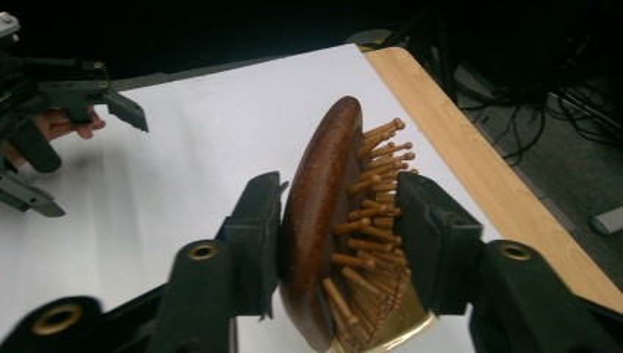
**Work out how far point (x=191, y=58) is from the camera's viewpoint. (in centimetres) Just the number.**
124.7

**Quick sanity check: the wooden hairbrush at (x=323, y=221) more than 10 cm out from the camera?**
no

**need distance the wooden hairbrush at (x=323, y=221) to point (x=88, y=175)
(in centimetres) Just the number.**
37.5

